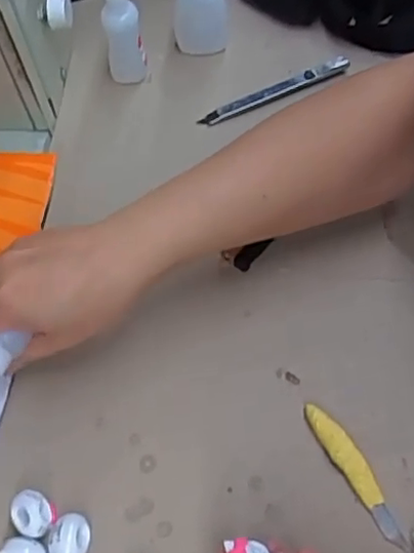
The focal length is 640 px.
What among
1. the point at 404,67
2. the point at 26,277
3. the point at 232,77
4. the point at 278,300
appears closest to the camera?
the point at 26,277

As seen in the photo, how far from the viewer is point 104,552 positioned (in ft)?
1.215

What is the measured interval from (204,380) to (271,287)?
3.13 inches

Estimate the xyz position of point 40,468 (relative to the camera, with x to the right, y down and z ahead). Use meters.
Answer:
(-0.101, 0.116, 0.394)

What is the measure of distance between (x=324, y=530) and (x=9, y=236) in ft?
0.901

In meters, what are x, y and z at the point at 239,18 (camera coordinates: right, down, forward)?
(0.029, -0.229, 0.563)

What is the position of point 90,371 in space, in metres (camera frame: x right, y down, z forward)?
(-0.075, 0.061, 0.418)

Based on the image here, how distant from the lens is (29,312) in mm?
351

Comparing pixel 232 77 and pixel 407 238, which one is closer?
pixel 407 238

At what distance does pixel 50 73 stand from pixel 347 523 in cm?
40.1

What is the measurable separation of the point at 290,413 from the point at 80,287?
0.497 ft

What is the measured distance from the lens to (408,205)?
45.6cm

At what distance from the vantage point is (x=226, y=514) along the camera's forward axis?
0.373 metres

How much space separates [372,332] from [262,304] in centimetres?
7.4

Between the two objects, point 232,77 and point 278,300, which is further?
point 232,77

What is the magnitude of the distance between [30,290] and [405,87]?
247 millimetres

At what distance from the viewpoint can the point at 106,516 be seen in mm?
380

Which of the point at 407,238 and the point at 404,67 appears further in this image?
the point at 407,238

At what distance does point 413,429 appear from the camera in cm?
39.4

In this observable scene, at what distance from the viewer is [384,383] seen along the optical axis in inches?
16.12

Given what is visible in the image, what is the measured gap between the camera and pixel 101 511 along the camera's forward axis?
1.251 ft

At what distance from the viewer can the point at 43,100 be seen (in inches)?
19.64

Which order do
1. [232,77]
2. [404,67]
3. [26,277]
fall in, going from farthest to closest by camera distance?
[232,77], [404,67], [26,277]
